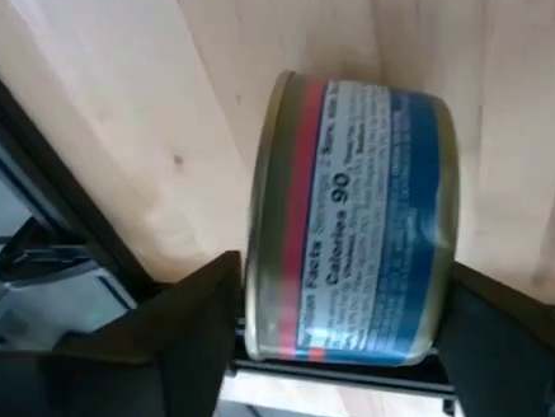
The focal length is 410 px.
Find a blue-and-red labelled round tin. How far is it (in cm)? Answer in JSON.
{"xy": [348, 223], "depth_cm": 8.3}
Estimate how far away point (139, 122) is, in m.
0.179
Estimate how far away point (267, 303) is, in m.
0.086
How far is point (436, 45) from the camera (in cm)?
12.6
